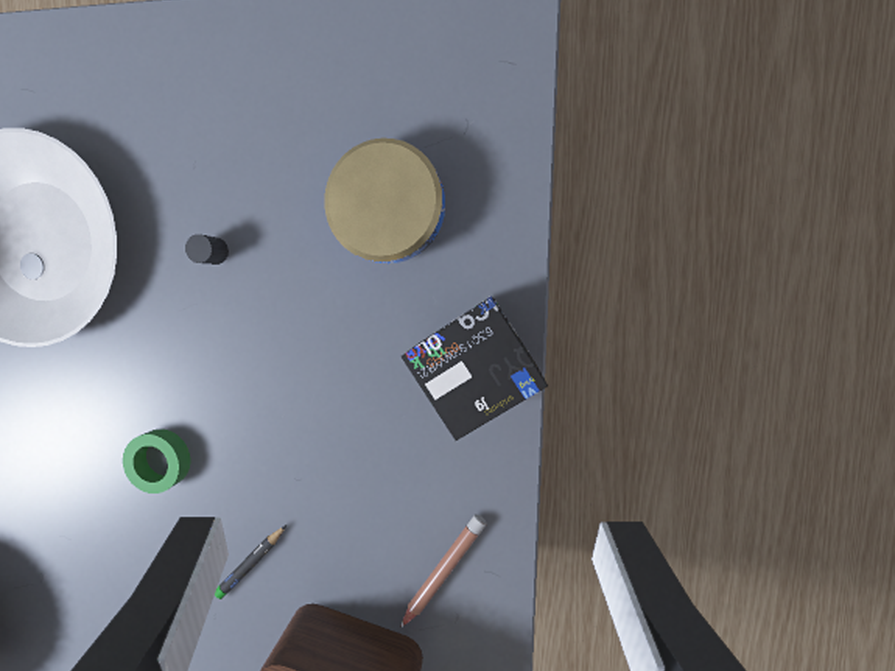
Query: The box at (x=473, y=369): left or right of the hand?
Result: right
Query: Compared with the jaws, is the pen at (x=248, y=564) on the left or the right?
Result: left
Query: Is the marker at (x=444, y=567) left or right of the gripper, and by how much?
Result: 3.0cm to the right
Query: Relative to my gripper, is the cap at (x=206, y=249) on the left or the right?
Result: left
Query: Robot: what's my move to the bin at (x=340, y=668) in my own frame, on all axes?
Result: 4.9cm to the left, then 31.3cm down, then 17.0cm forward
